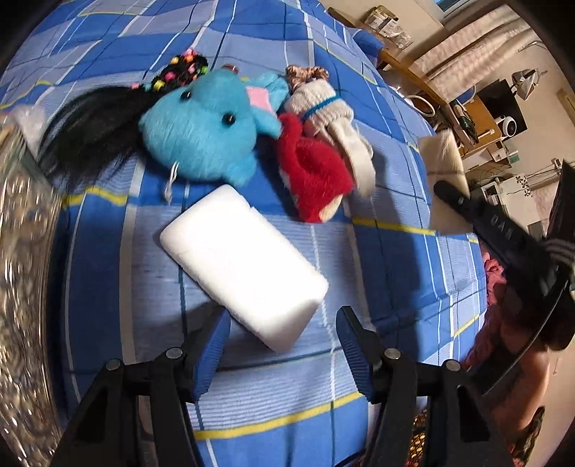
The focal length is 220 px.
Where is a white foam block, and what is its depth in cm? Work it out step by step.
Location: (222, 242)
Edges: (215, 300), (280, 233)
Size in the image = sqrt((280 - 215)**2 + (300 - 233)**2) = 93 px
Actual size ~ 5.5 cm
Depth = focal length * actual size / size in the image = 220 * 5.5 / 93 = 13.0 cm
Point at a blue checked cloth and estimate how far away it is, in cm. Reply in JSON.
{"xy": [294, 409], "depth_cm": 12.7}
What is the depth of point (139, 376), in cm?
6.1
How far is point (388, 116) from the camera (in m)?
0.292
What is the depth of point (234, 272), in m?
0.120
